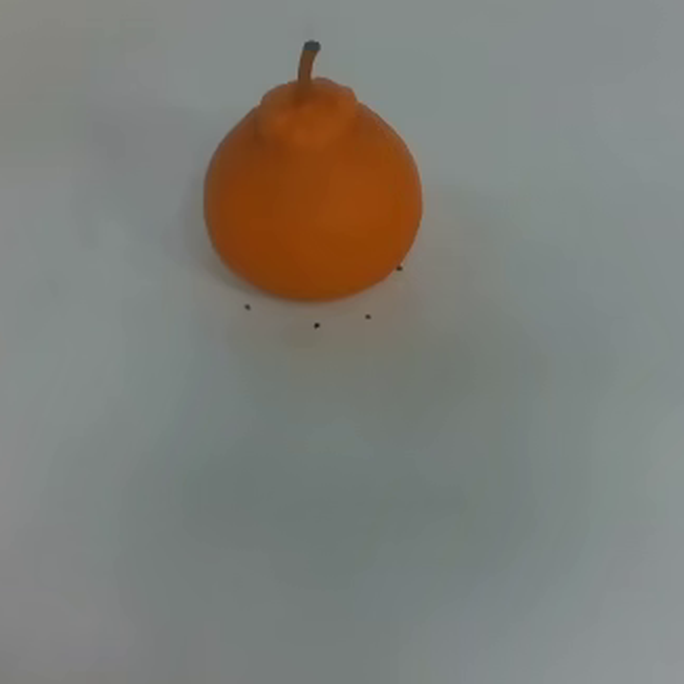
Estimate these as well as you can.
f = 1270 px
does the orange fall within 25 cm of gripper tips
no
